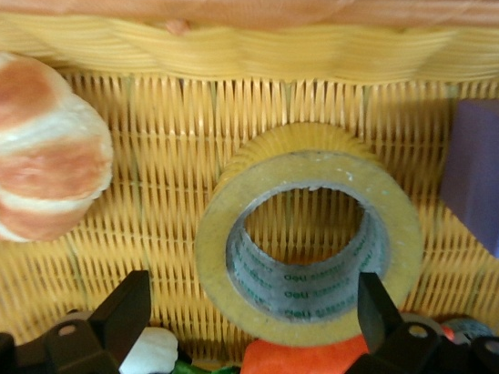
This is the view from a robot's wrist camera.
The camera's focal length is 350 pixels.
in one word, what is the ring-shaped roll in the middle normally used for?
sticking
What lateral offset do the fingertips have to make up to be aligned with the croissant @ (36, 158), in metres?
left: 0.096
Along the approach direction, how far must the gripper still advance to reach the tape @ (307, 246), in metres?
0.065
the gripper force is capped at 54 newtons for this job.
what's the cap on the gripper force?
the gripper force is capped at 54 newtons.
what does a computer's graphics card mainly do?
it mainly does the calculations needed to draw images on the screen.
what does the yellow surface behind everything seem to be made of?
it looks like woven wicker or a plastic imitation of it.
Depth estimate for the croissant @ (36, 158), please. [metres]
0.155
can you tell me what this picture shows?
a black gripper is over a yellow woven basket holding a roll of tape, a bread roll, a purple block and a few other items partly in view.
